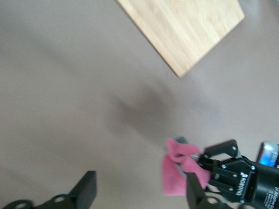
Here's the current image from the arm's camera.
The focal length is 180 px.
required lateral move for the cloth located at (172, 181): right
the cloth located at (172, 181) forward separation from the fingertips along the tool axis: 4 inches
